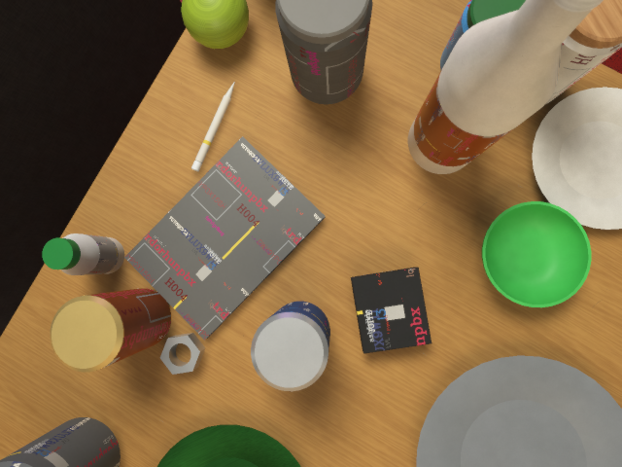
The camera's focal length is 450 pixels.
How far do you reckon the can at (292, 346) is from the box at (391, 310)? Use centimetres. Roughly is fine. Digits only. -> 13
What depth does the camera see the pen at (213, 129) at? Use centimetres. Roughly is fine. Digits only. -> 51
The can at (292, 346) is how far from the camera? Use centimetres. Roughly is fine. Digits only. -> 38
